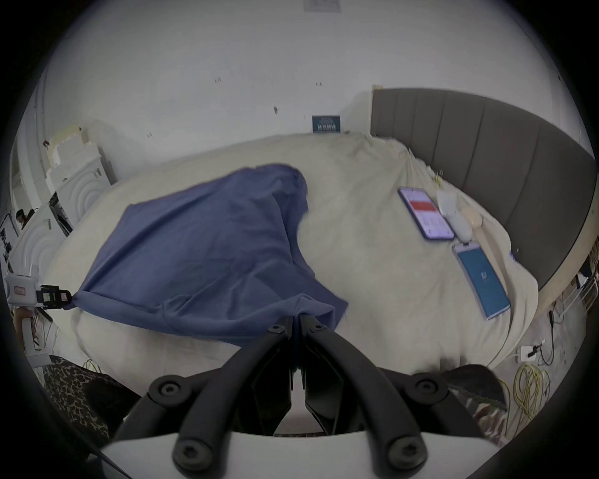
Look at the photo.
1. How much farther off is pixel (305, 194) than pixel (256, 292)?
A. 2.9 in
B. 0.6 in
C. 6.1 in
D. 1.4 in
C.
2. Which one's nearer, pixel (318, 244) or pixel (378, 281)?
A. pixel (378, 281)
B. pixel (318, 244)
A.
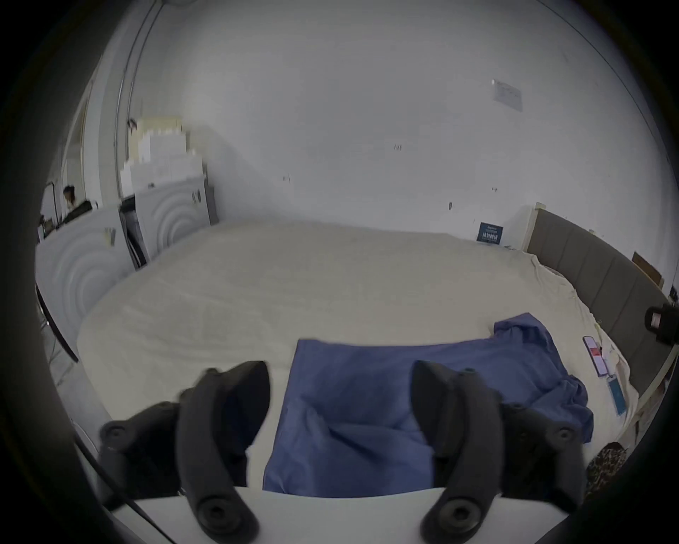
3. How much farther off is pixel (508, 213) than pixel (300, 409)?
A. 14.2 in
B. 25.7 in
B.
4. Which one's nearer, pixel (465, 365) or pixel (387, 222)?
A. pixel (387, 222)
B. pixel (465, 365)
B.
